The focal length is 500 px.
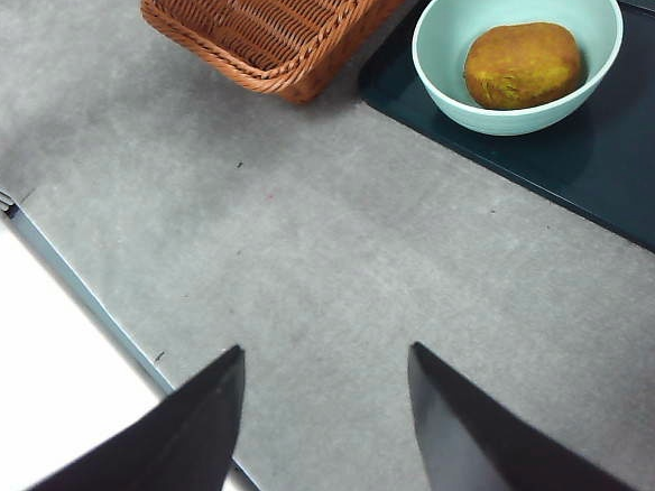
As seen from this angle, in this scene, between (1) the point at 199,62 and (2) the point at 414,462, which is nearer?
(2) the point at 414,462

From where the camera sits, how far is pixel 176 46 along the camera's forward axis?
48.3 centimetres

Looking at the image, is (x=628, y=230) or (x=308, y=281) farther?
(x=308, y=281)

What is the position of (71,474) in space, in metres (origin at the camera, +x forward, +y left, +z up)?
(0.072, 0.036, -0.032)

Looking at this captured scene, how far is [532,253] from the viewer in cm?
31.4

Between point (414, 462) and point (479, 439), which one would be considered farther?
point (414, 462)

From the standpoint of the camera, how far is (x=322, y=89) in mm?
406

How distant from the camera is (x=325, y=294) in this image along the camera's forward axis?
0.341 metres

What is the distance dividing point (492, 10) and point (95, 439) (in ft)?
1.320

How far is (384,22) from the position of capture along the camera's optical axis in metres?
0.418

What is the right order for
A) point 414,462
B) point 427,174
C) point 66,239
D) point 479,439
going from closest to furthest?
1. point 479,439
2. point 414,462
3. point 427,174
4. point 66,239

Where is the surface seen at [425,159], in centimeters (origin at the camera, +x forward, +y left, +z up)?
(36.1, -7.0, 6.1)

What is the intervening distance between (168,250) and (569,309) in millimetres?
283

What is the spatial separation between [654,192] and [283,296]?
24.0 centimetres

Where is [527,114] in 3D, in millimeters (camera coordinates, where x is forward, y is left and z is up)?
(290, -114, 75)

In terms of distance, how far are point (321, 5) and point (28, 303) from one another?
350 mm

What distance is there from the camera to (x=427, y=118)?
0.368 metres

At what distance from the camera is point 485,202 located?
33.6 centimetres

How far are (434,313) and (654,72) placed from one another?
0.711ft

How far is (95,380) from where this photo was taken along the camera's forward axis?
36.5 cm

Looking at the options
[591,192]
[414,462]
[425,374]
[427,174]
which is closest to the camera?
[425,374]

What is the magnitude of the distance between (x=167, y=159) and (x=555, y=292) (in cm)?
31.7

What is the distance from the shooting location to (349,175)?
373 millimetres
